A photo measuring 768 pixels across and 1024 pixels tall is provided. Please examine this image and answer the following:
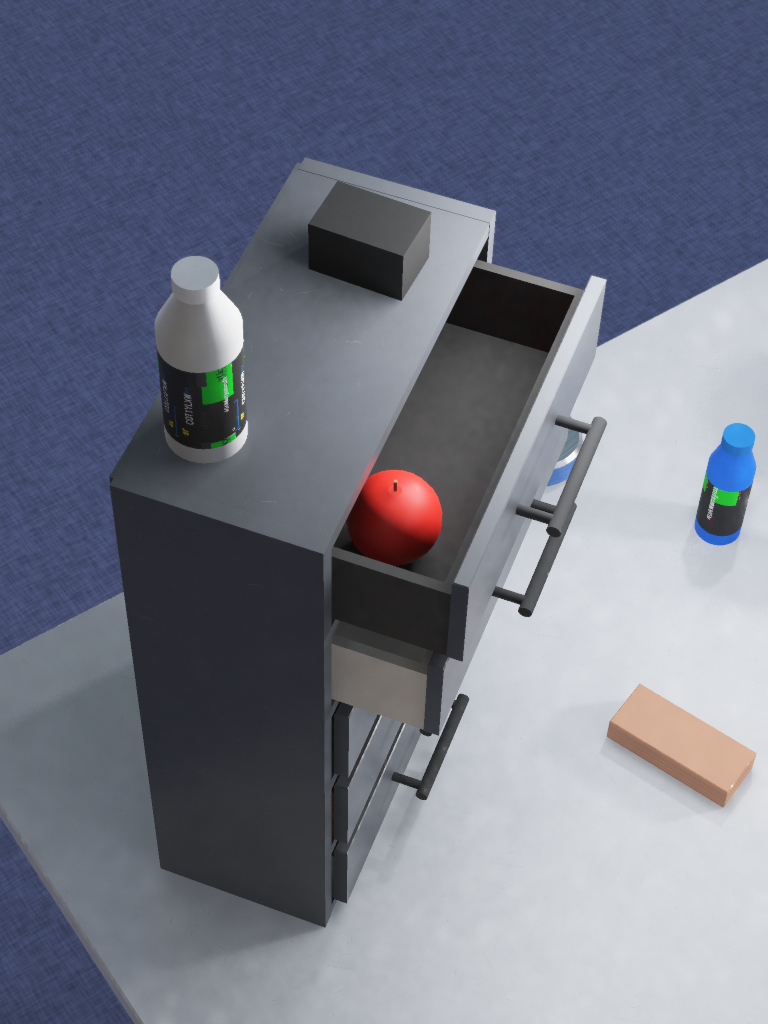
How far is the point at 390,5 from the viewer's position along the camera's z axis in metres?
3.954

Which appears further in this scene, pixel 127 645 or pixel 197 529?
pixel 127 645

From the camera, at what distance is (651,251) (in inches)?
140.59

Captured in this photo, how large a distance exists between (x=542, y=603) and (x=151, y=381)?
58.30 inches

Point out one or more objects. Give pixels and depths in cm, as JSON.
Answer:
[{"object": "bottle", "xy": [201, 365], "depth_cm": 134.9}]

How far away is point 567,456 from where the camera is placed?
82.03 inches

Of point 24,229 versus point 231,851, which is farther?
point 24,229

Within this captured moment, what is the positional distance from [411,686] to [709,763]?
1.546ft

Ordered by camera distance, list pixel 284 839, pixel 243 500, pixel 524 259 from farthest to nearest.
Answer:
pixel 524 259
pixel 284 839
pixel 243 500

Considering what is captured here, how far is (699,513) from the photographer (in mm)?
2051

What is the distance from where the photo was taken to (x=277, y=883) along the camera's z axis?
177.4cm

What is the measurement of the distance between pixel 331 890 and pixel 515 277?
0.561 metres

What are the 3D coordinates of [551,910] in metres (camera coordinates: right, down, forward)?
(0.144, 0.343, 1.818)

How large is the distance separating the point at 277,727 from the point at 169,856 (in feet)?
0.955

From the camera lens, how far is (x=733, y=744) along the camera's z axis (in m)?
1.893

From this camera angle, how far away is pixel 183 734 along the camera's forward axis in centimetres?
163.7

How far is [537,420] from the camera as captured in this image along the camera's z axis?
4.845 ft

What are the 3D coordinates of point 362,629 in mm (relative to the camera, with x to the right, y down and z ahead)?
(-16, 89, 1595)
